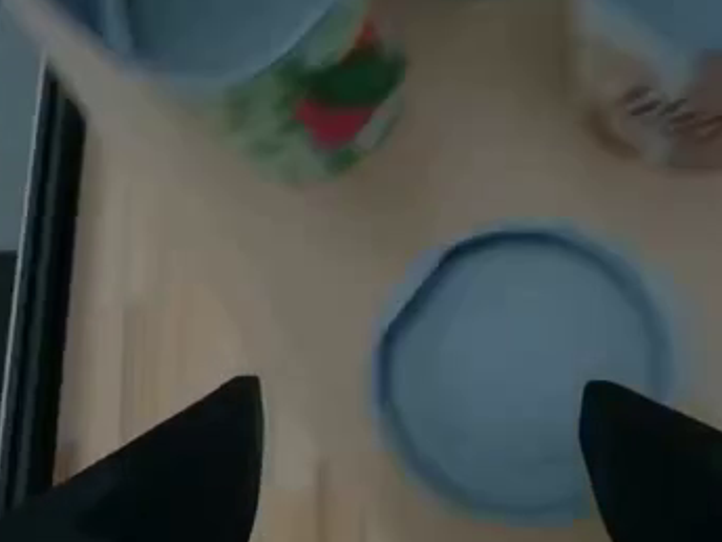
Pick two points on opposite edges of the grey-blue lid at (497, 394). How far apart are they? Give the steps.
True size ~ 6.4 cm
Opposite edges: (433, 486), (603, 244)
Apparent size = sqrt((603 - 433)**2 + (486 - 244)**2) = 296 px
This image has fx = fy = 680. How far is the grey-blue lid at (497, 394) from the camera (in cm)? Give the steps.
Depth = focal length * true size / apparent size = 680 * 6.4 / 296 = 14.7 cm
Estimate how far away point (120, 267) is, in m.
0.388
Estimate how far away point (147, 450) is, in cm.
7.7
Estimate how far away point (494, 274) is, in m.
0.152
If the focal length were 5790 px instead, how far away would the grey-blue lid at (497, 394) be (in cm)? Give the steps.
Depth = focal length * true size / apparent size = 5790 * 6.4 / 296 = 125.2 cm
